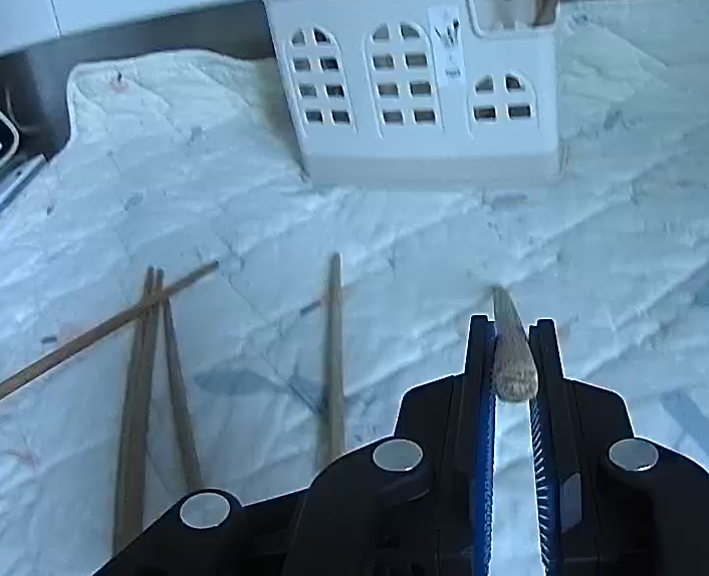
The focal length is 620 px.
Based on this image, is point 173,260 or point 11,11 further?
point 11,11

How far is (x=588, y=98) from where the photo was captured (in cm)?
46.4

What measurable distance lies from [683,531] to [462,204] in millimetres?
340

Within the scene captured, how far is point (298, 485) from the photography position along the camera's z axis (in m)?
0.256

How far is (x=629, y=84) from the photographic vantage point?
1.487ft

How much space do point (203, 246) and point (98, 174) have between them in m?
0.217

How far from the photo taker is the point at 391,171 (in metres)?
0.418

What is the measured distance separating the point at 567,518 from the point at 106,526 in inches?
9.66

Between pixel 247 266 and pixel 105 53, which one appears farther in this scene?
pixel 105 53

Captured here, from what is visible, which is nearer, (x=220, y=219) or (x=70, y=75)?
(x=220, y=219)

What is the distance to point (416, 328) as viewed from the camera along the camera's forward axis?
0.312 m

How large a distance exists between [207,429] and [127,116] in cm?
45.2

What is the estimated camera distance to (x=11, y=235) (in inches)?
19.70

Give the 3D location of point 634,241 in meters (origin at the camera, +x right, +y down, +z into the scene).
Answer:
(0.155, -0.024, 0.319)

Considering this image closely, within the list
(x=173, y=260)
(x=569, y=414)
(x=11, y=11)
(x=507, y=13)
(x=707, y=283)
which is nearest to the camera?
(x=569, y=414)

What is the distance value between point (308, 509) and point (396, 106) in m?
0.345

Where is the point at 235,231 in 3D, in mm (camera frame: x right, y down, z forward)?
(-83, -37, 422)

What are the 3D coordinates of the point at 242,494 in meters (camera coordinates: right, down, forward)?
(-0.052, 0.090, 0.257)

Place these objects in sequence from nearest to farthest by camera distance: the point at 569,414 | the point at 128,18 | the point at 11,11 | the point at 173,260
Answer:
the point at 569,414
the point at 173,260
the point at 128,18
the point at 11,11

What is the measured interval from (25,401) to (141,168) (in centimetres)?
27.7

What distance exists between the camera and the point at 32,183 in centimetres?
57.9

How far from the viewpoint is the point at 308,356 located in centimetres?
31.5

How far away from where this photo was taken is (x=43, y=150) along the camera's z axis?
700mm
